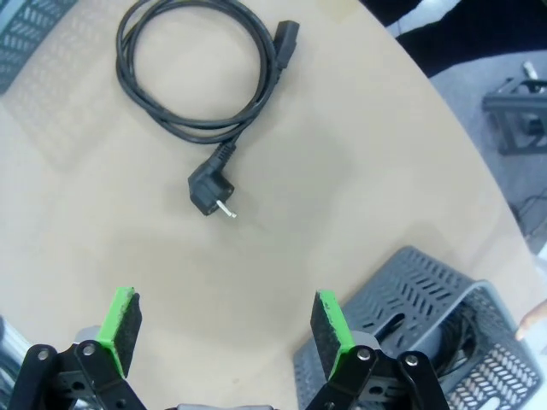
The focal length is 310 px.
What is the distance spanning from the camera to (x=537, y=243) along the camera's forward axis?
1.34 meters

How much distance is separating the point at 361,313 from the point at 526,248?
29.7 cm

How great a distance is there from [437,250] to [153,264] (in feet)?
1.05

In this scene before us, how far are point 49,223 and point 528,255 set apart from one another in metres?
0.64

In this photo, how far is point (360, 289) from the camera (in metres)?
0.33

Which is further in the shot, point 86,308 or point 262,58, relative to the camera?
point 86,308

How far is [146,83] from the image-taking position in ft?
0.87

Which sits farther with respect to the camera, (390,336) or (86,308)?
(86,308)

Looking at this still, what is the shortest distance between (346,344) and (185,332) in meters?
0.28

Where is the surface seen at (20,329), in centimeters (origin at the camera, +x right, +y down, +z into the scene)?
(-35.7, 16.4, 31.1)

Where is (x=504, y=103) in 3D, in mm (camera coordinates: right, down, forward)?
(1006, -476, 1029)

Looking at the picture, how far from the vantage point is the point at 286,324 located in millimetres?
335

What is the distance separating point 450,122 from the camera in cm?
29.9

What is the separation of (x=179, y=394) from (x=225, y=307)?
0.513 feet

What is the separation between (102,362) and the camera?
0.07 m

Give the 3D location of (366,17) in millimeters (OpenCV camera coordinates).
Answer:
(95, -201, 266)

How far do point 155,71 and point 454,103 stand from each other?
130.2cm

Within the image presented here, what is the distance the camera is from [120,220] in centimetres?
29.2

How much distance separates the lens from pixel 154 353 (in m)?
0.33

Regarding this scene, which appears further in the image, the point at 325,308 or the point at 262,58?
the point at 262,58

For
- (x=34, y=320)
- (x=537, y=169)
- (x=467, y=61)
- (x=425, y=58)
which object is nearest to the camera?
(x=34, y=320)

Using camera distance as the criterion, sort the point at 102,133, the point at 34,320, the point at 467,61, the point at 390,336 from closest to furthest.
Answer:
the point at 390,336, the point at 102,133, the point at 34,320, the point at 467,61

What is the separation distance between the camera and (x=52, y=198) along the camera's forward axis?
0.28 metres
